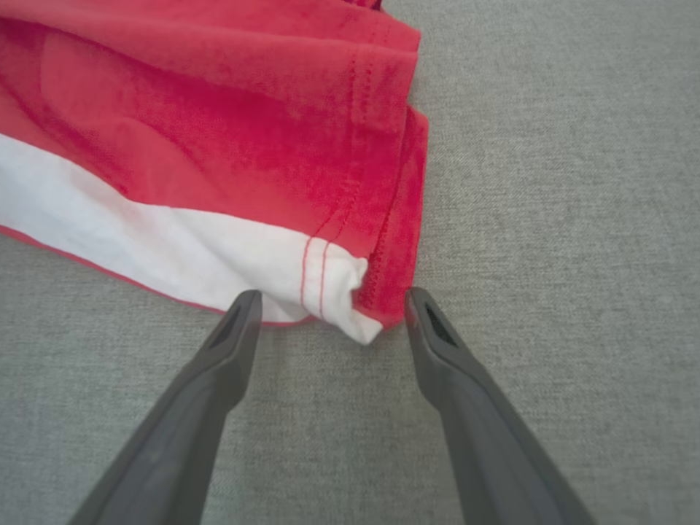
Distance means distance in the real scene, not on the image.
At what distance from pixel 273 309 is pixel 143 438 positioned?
0.186 ft

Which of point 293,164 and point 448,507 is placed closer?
point 448,507

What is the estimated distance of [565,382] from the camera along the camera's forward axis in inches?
3.98

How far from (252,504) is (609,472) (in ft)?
0.331

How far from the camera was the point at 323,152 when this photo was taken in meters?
0.135

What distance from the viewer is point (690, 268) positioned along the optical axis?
0.361ft

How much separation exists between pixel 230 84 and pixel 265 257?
7.2 centimetres

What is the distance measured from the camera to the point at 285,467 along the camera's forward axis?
101 mm

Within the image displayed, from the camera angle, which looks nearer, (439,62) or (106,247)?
(106,247)

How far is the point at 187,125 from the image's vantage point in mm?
143

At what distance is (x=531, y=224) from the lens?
0.123 metres

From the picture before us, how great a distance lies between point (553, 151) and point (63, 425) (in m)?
0.202

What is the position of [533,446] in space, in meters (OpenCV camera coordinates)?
(0.033, 0.033, 0.061)

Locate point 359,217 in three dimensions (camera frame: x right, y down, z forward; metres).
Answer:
(0.004, -0.016, 0.127)

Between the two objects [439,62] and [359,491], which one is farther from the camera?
[439,62]

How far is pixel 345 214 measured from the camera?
12.9 centimetres

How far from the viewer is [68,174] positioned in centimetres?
12.9
